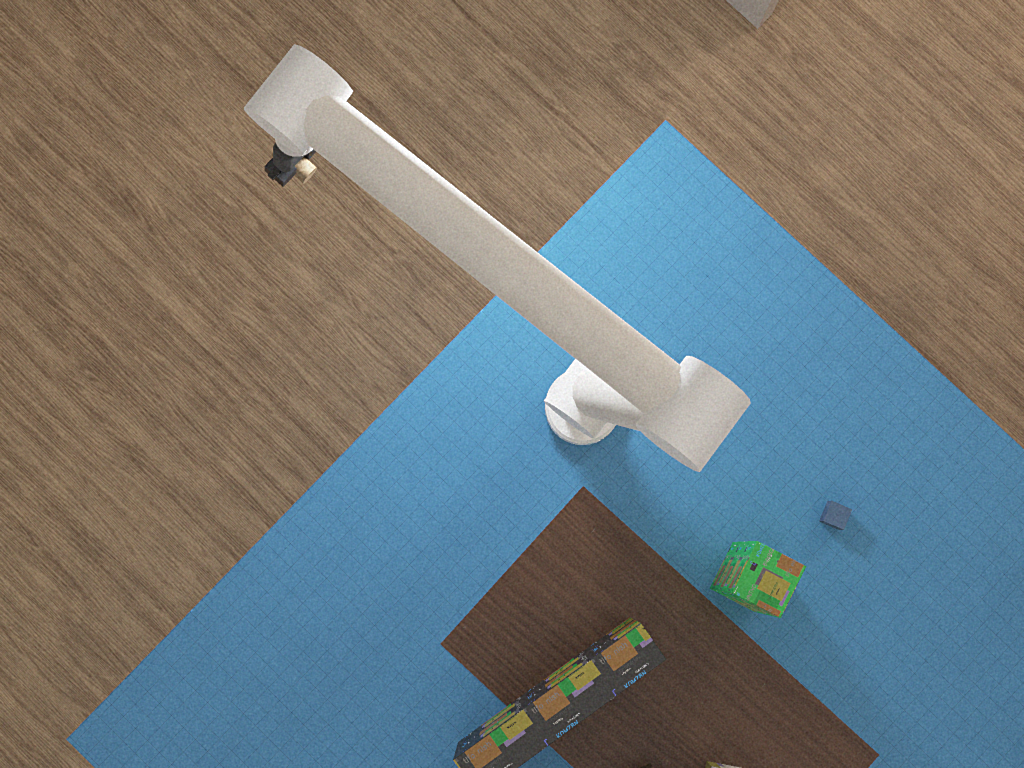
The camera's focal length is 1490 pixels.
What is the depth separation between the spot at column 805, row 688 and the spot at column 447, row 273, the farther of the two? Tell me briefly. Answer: Looks like 0.86 m.
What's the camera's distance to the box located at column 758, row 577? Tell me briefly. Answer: Somewhere near 1.84 m.
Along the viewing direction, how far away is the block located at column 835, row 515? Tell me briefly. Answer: That's 2.03 m.
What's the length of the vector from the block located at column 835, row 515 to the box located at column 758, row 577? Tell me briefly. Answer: It's about 0.24 m.
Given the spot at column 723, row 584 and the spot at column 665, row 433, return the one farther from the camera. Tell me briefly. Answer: I think the spot at column 723, row 584.
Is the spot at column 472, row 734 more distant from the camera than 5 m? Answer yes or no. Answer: No.
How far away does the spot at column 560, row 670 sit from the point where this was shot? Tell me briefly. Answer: It's 1.99 m away.
